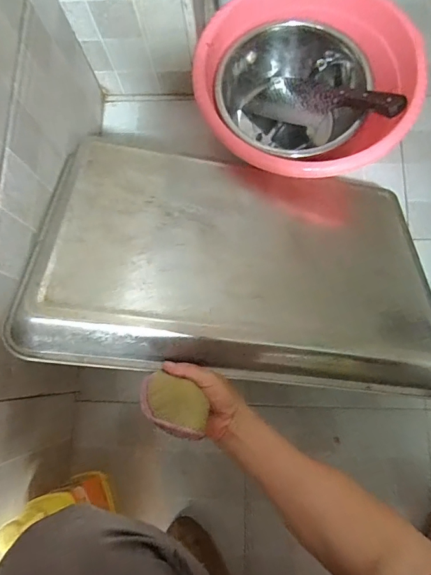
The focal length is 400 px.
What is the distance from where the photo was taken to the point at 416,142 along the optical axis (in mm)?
762

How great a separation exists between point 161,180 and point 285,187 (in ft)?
0.631

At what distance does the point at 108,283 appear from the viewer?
0.472 m

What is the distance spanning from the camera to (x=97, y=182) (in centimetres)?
56.3

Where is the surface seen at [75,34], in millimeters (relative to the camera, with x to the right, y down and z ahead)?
(-236, -427, 667)

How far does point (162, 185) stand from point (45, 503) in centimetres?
44.7

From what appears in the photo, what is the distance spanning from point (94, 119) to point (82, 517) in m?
0.681

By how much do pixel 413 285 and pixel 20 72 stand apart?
599 mm

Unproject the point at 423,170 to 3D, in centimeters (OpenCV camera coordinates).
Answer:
(40.0, -22.6, 76.3)

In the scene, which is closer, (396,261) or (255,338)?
(255,338)

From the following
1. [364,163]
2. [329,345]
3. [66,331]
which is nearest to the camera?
[66,331]

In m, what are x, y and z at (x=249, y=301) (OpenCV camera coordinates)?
(0.042, 0.018, 0.490)

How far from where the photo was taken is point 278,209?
593mm

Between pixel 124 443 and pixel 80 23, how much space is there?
2.305 feet

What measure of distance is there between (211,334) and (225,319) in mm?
26

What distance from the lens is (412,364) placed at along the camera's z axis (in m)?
0.494

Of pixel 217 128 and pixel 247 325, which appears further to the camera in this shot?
pixel 217 128

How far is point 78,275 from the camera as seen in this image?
467 millimetres

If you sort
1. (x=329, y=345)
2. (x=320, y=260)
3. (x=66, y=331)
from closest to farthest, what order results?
1. (x=66, y=331)
2. (x=329, y=345)
3. (x=320, y=260)

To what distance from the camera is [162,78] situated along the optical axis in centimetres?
75.2

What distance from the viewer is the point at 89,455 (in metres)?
0.661

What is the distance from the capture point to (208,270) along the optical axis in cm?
50.1
